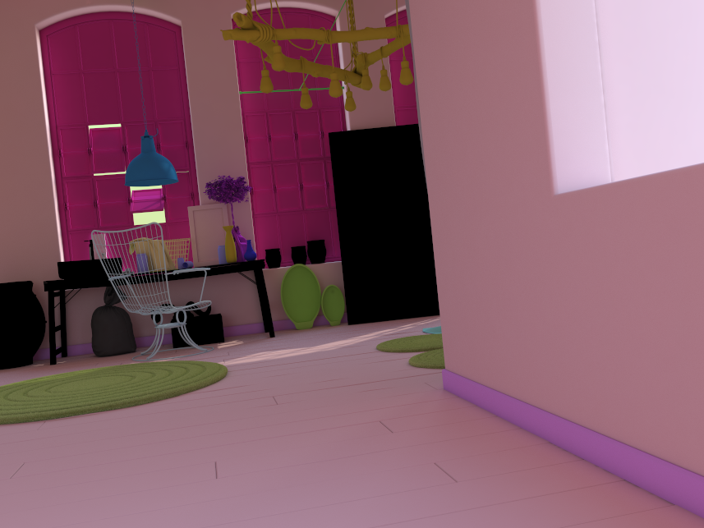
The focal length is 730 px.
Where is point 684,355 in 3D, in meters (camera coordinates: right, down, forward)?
(0.89, 0.25, 1.93)

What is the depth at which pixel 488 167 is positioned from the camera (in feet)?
10.2

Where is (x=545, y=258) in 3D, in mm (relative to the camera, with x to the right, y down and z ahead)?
(711, -21, 2669)

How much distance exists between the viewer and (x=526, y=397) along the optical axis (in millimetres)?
2955

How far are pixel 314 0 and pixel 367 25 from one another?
2.20ft

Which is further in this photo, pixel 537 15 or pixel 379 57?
pixel 379 57

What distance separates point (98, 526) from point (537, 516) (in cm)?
138

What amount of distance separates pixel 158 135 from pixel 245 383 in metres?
4.29

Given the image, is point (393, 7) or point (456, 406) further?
point (393, 7)

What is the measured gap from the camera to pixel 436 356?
4931mm

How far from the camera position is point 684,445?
1.97m

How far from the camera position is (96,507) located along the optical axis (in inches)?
100

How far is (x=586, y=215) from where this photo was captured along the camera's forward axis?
7.73ft

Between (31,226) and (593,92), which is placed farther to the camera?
(31,226)

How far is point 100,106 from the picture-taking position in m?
8.11

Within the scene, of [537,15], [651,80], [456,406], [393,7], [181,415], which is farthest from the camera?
[393,7]

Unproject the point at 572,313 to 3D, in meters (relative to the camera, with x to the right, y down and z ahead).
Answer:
(0.76, 0.17, 2.51)

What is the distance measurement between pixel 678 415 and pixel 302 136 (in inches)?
276

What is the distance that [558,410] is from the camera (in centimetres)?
269

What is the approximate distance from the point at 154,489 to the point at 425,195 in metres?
6.04

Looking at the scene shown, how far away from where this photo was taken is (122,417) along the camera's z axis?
162 inches

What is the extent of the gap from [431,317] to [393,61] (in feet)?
10.4

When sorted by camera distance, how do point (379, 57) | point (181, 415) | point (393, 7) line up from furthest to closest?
point (393, 7)
point (379, 57)
point (181, 415)
